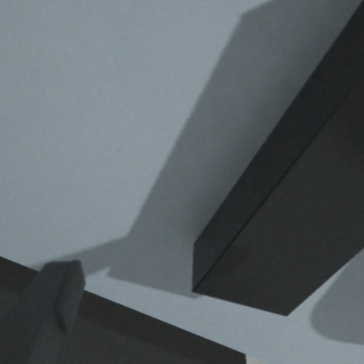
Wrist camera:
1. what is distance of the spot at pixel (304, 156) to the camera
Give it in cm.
Approx. 12.0 centimetres.
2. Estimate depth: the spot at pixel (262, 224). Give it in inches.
Approx. 5.5 inches.
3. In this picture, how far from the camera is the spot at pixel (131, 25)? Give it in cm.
Approx. 12.4 centimetres.
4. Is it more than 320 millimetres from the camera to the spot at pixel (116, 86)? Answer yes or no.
No.
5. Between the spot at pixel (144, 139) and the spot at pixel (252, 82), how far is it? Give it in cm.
Approx. 4.3 centimetres.
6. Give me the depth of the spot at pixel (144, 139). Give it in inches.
Approx. 5.9 inches.
